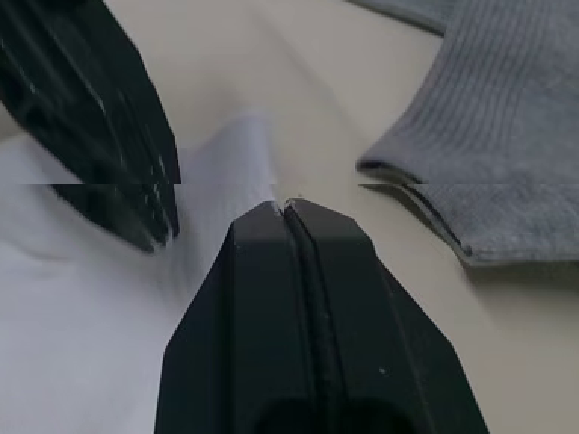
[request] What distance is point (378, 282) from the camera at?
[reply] Point (378, 282) sits about 7.2 centimetres away.
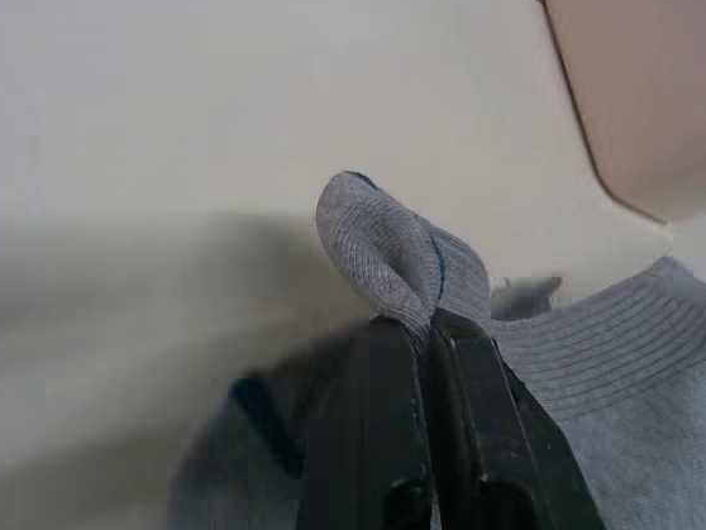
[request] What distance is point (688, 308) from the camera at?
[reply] Point (688, 308) sits about 13.1 centimetres away.
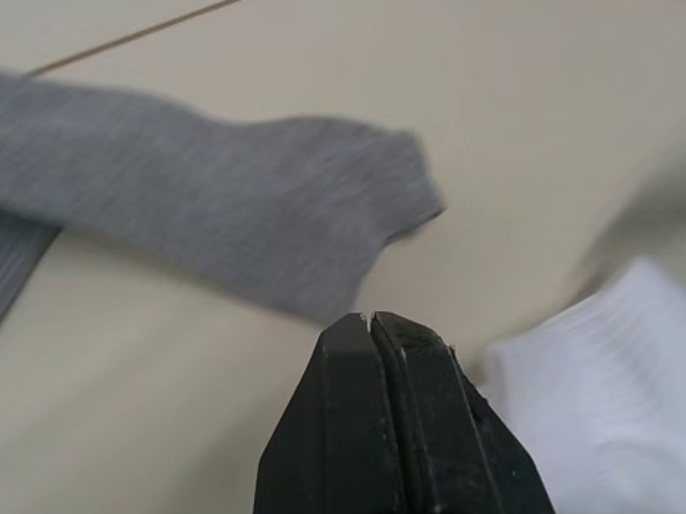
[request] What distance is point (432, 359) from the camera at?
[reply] Point (432, 359) sits about 7.4 centimetres away.
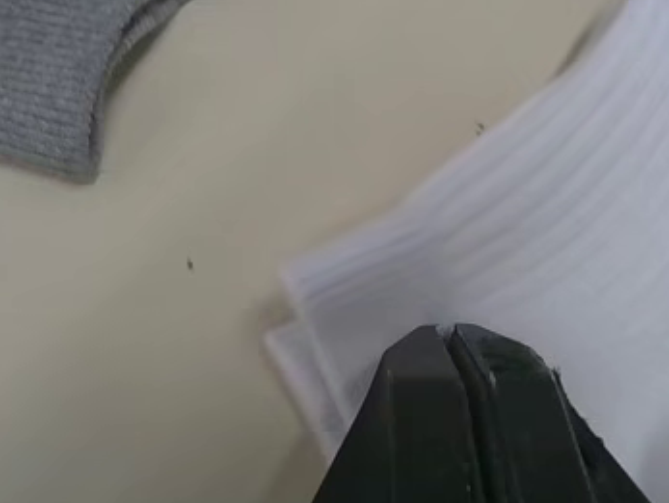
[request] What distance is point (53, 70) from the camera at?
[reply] Point (53, 70) sits about 11.4 centimetres away.
